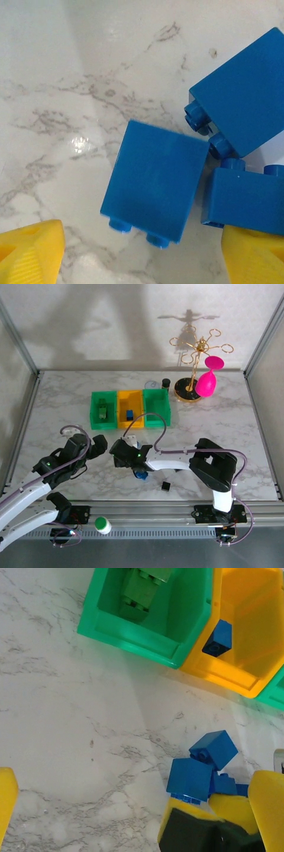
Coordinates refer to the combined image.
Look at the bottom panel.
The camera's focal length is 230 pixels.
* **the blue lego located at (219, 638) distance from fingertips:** 261 mm
